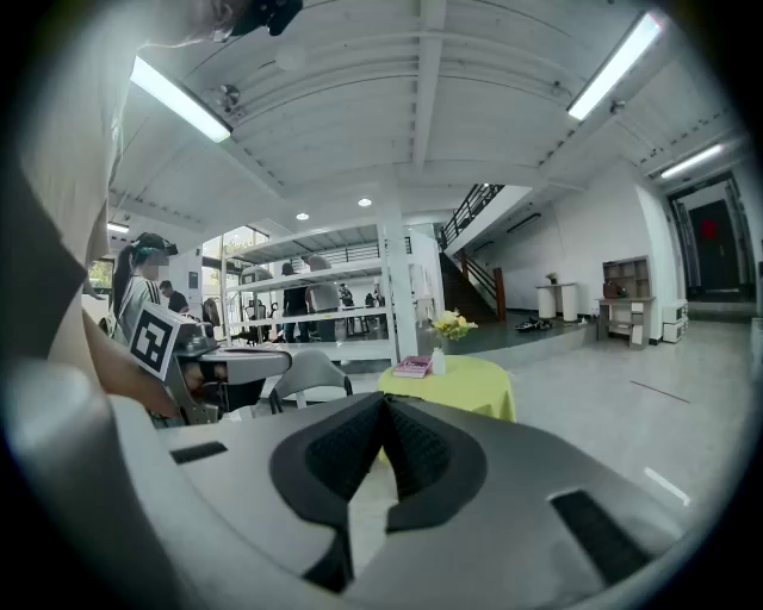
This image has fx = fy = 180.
Q: Do you know how wide the flowers seen at column 452, row 325 is?
A: roughly 14 cm
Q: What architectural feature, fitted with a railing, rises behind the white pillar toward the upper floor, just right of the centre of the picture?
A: A staircase.
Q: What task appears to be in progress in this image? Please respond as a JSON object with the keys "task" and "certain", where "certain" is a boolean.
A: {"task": "No specific manipulation is evident; the gripper is closed and appears to hold nothing", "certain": false}
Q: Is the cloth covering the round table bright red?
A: No, it is yellow-green.
